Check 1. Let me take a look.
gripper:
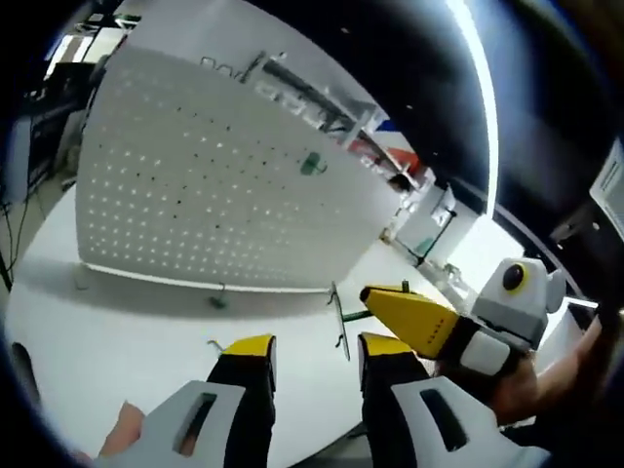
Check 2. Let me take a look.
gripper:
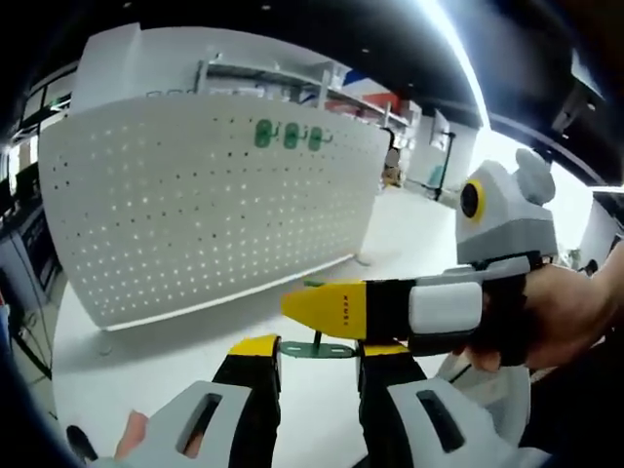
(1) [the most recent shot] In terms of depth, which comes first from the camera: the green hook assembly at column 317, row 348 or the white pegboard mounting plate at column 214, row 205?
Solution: The green hook assembly.
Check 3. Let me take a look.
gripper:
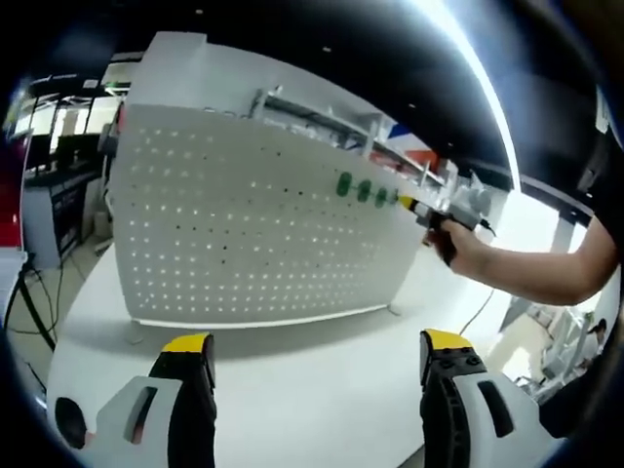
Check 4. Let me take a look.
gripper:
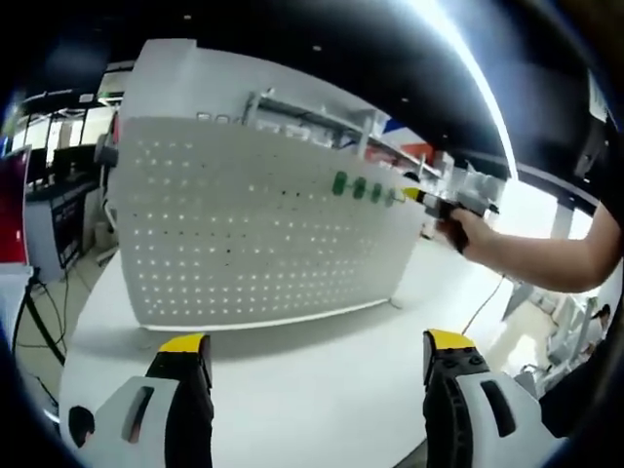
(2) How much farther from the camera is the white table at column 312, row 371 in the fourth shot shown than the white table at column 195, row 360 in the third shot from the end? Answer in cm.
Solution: 7.3 cm.
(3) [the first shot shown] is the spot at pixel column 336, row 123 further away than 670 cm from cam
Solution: Nope.
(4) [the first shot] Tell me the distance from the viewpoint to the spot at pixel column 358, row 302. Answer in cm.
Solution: 70.4 cm.
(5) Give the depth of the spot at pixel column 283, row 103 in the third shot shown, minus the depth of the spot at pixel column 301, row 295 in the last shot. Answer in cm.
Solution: 153.9 cm.
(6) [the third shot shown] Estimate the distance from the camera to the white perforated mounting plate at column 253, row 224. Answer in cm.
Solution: 30.8 cm.
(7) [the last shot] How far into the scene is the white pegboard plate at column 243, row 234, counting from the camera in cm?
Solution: 31.6 cm.
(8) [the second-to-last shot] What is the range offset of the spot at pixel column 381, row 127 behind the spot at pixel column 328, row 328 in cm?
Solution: 208.5 cm.
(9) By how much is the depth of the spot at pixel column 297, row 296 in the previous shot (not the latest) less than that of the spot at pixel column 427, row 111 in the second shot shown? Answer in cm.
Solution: 346.1 cm.
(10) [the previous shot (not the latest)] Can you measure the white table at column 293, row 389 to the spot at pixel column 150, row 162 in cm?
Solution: 40.0 cm.
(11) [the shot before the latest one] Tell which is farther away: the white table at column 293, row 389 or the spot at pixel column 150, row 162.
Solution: The white table at column 293, row 389.
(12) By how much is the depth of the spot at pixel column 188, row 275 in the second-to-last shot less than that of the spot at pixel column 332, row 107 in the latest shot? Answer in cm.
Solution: 237.9 cm.
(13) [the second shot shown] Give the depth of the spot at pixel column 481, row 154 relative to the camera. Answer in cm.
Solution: 347.1 cm.
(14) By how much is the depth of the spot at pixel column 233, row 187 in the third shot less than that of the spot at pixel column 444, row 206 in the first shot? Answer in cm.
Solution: 163.0 cm.
